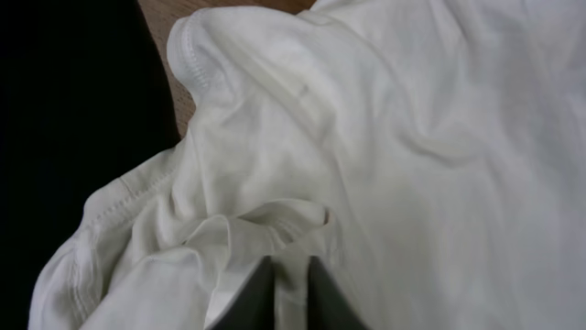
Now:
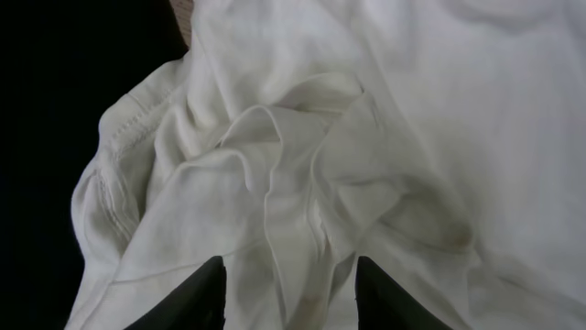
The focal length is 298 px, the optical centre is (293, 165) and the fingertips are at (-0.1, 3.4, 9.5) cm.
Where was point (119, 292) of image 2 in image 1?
out of view
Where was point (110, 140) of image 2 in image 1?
[93, 221]
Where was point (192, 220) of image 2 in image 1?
[146, 309]
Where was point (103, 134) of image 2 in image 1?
[87, 214]
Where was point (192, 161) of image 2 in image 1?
[157, 255]
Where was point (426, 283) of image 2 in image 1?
out of view
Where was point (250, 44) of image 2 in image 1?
[236, 151]
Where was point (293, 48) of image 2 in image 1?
[272, 159]
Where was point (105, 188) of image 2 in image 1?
[77, 267]
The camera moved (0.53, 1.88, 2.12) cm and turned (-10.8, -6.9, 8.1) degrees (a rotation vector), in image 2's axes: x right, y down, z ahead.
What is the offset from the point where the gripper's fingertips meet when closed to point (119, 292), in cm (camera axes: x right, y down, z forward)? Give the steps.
Match in image 1: out of view, so can't triangulate
Depth by eye ≈ 11.7 cm
Right of the camera = (x − centre x) × depth ÷ focal length = (119 − 293) × 11.7 ÷ 298 = -6.8 cm
Down from the camera = (y − centre y) × depth ÷ focal length = (292 − 165) × 11.7 ÷ 298 = 5.0 cm
Offset = (right, down, depth) − fingertips = (-6.8, 5.0, 11.7) − (-0.1, 3.4, 9.5) = (-6.7, 1.6, 2.2) cm
Between the fingers? no
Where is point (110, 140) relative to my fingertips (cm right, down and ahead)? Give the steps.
Match in image 1: (93, 221)
Lens distortion: small
Without the rotation = (93, 221) rotated by (10.8, 6.9, -8.1) degrees = (150, 185)
Disparity in y = 185 − 140 = 45 px
Pixels from centre = 185 − 165 = 20 px
Depth = (focal length × move down − pixels from centre × move ahead) ÷ disparity = (298 × 1.88 − 20 × 2.12) ÷ 45 = (560.24 − 42.4) ÷ 45 = 517.84 ÷ 45 = 11.5 cm
Right of the camera = (x − centre x) × depth ÷ focal length = (110 − 293) × 11.5 ÷ 298 = -7.1 cm
Down from the camera = (y − centre y) × depth ÷ focal length = (140 − 165) × 11.5 ÷ 298 = -1.0 cm
Offset = (right, down, depth) − fingertips = (-7.1, -1.0, 11.5) − (-0.1, 3.4, 9.5) = (-7.0, -4.4, 2.0) cm
Between the fingers? no
